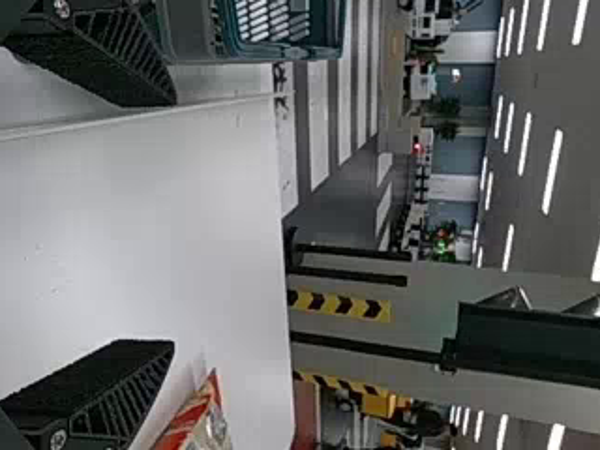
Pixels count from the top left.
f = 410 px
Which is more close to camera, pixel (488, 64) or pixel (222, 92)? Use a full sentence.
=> Comparing how far pixel (488, 64) and pixel (222, 92) are from the camera, the nearer is pixel (222, 92).
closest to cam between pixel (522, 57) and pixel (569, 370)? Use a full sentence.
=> Comparing how far pixel (522, 57) and pixel (569, 370) are from the camera, the nearer is pixel (569, 370).
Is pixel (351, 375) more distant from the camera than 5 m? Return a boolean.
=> false
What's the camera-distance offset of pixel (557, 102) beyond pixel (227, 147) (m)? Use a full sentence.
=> Pixel (557, 102) is farther from the camera than pixel (227, 147) by 5.28 m.
